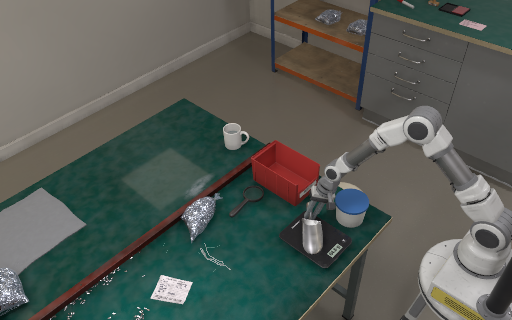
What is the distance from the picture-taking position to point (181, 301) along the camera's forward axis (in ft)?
4.82

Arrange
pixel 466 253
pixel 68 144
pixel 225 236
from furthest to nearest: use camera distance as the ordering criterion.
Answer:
pixel 68 144 → pixel 225 236 → pixel 466 253

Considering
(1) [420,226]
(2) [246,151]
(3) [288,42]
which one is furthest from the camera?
(3) [288,42]

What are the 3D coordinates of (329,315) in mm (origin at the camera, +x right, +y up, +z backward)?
(363, -767, -2219)

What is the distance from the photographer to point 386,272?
2387 mm

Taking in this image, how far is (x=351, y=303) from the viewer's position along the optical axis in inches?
82.13

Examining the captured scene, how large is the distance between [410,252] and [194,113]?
4.572 feet

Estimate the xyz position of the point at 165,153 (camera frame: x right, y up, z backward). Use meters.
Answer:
(-0.406, 0.029, -2.020)

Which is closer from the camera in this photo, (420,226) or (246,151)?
(246,151)

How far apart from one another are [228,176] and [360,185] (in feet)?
4.19

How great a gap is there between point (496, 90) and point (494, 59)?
7.13 inches

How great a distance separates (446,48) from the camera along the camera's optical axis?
8.400ft

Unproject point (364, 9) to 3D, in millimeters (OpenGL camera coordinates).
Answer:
(839, 1163, -3476)

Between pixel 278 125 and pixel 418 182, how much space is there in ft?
3.52

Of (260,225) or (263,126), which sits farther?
(263,126)

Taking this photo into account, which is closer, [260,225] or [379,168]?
[260,225]

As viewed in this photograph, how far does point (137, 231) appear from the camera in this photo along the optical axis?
1.70 m

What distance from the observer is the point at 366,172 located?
9.678ft

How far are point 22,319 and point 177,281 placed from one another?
0.50 meters

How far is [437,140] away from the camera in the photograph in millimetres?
1215

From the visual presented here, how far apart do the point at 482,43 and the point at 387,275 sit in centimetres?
132.4

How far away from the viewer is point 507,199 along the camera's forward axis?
107.61 inches

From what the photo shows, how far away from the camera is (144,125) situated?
217.8cm
